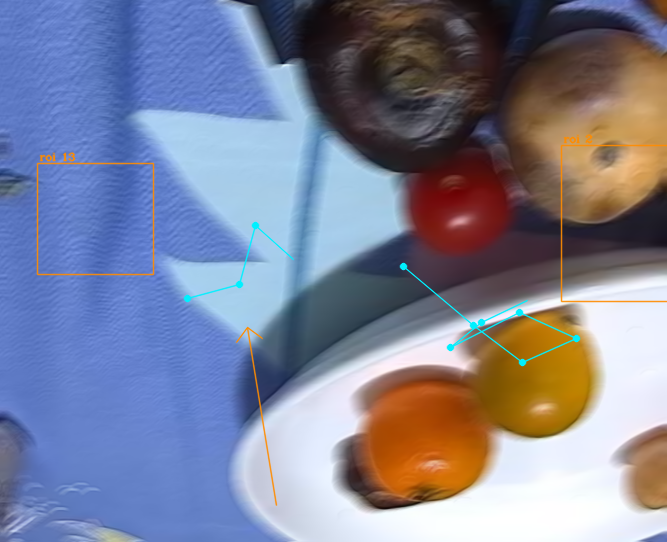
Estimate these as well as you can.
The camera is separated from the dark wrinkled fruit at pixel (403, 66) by 10.9 cm.
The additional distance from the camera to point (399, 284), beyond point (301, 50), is 7.0 cm.
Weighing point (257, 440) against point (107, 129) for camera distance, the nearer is point (107, 129).
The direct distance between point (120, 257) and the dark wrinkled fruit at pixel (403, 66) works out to 11.1 cm.
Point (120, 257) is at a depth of 17.8 cm.
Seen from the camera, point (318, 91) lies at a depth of 11.5 cm.
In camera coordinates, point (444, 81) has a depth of 10.9 cm.
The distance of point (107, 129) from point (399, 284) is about 9.7 cm.
